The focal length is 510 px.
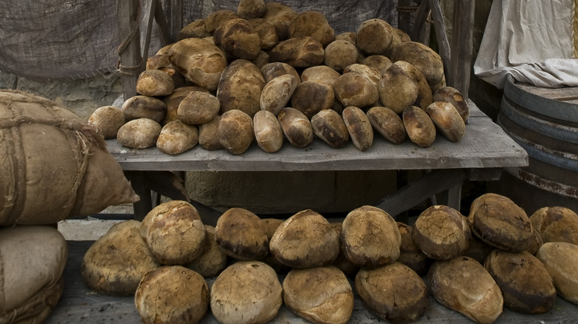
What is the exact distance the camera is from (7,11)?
4.00 metres

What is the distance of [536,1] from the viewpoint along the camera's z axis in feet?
13.0

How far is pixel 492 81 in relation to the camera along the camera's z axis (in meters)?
4.04

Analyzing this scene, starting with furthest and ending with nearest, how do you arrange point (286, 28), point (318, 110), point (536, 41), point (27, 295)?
point (536, 41)
point (286, 28)
point (318, 110)
point (27, 295)

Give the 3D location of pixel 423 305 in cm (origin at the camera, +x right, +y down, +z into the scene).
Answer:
(45, 48, 171)

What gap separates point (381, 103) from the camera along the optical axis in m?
2.78

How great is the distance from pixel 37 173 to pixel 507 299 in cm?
167

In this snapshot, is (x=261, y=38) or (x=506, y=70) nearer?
(x=261, y=38)

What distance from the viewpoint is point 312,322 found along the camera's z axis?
5.60 ft

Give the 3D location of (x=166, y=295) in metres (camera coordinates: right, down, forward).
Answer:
(-0.39, 0.42, 1.63)

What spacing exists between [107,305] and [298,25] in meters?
2.04

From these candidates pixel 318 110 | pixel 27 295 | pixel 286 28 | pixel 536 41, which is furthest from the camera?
pixel 536 41

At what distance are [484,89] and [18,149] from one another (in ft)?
12.4

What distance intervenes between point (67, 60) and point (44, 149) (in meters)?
2.65

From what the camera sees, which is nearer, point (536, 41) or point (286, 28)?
point (286, 28)

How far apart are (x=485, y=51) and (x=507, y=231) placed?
284cm

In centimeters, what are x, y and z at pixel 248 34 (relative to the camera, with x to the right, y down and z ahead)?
(-23, -73, 293)

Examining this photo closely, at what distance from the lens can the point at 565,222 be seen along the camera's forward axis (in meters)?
2.04

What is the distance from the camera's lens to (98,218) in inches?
173

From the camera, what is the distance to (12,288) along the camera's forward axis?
1587 mm

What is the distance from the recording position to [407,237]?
193 cm

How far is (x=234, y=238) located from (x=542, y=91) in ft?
8.64

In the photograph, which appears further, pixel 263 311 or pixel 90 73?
pixel 90 73
